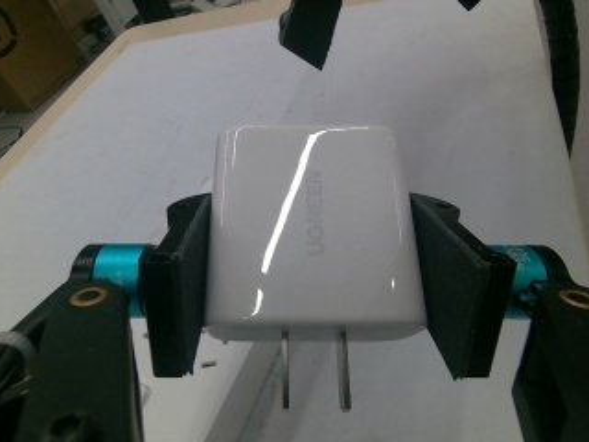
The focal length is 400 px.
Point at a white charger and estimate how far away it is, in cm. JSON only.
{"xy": [313, 280], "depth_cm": 7.3}
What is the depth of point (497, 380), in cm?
17.5
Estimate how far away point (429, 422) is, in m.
0.17
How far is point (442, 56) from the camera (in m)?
0.34
